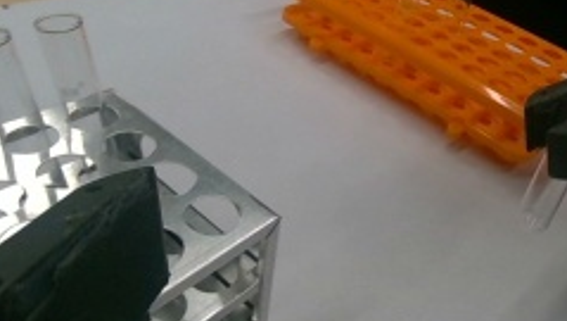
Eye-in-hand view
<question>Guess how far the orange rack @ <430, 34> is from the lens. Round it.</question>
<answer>Its depth is about 38 cm.</answer>
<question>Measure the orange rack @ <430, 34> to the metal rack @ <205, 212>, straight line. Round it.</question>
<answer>About 26 cm apart.</answer>
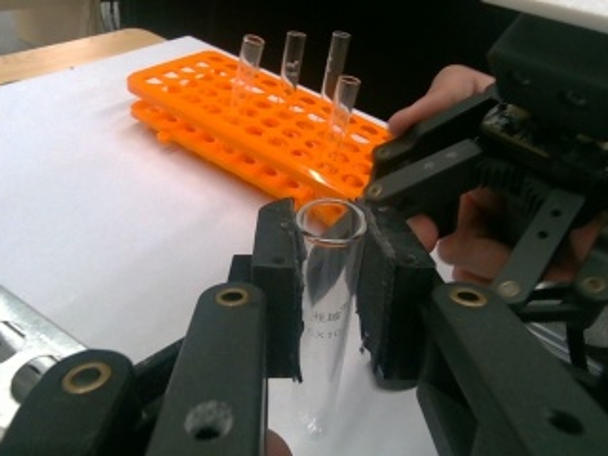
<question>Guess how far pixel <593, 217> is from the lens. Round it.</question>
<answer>Its depth is about 15 cm.</answer>
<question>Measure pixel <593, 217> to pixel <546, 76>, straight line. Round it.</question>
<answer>About 5 cm apart.</answer>
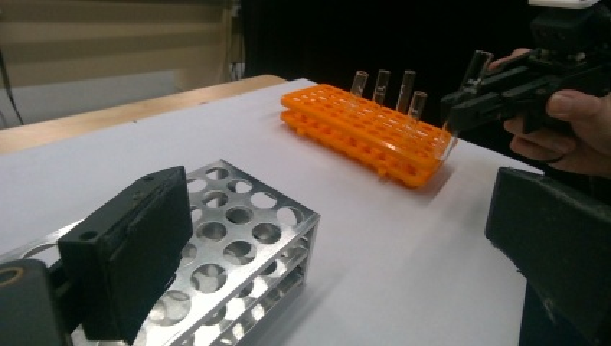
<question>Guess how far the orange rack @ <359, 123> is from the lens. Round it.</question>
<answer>Its depth is about 43 cm.</answer>
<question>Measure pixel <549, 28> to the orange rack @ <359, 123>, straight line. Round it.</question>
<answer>About 22 cm apart.</answer>
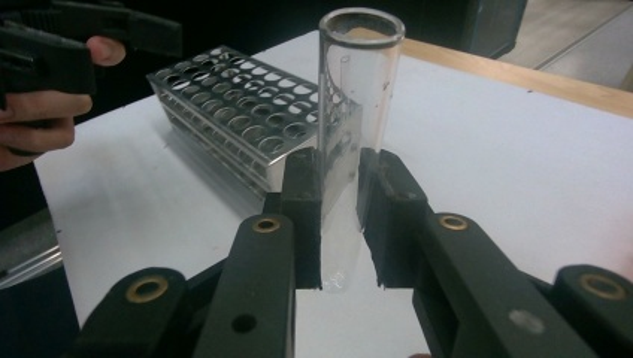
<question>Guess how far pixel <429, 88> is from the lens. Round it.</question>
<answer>Its depth is about 42 cm.</answer>
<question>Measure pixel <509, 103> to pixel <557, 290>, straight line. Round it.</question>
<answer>About 38 cm apart.</answer>
